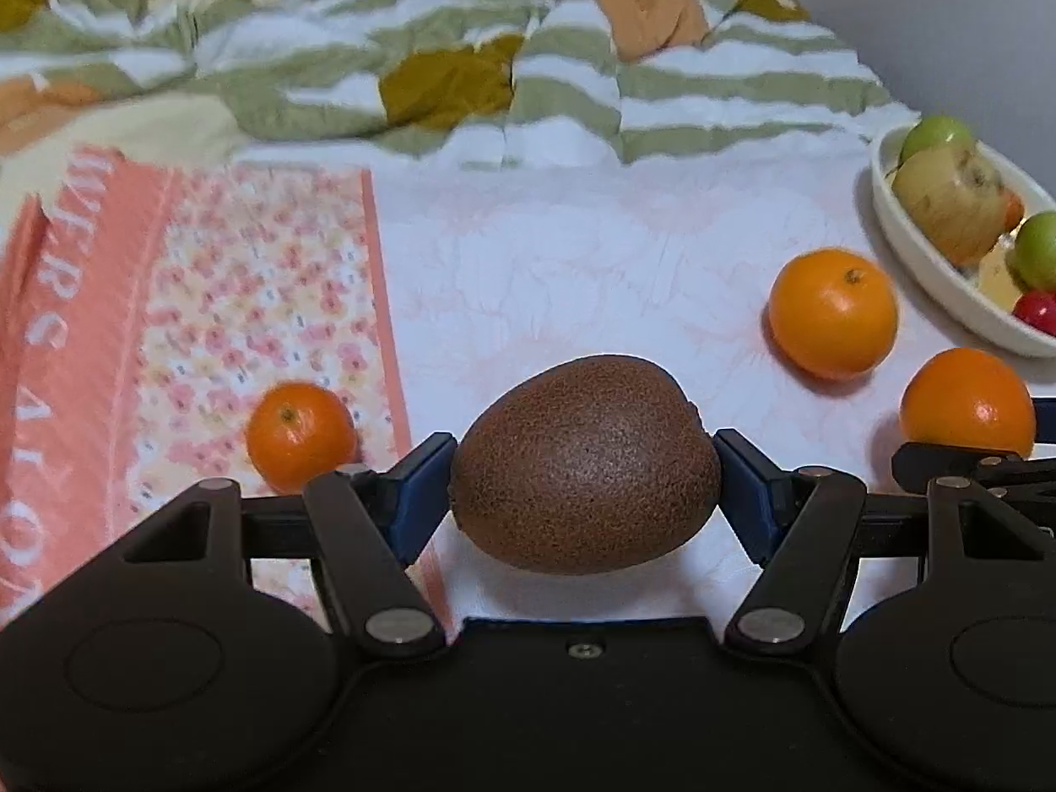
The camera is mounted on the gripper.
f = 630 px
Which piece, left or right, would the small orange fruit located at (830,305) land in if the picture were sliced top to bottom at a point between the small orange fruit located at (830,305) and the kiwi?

Right

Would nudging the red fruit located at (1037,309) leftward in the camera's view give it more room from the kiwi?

No

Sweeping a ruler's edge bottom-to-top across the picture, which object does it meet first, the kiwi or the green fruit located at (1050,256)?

The kiwi

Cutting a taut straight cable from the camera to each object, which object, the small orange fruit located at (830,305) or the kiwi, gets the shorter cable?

The kiwi

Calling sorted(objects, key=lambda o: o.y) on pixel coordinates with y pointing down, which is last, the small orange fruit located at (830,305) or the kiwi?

The kiwi

